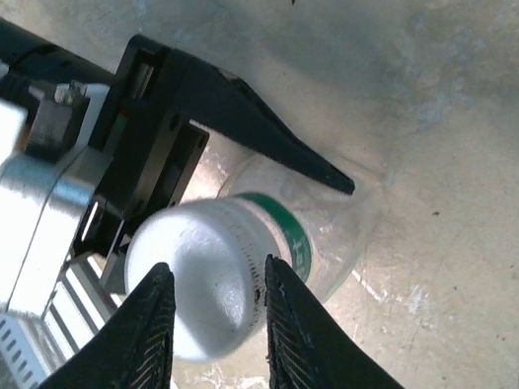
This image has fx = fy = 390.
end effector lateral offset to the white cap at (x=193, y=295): 0.6 centimetres left.
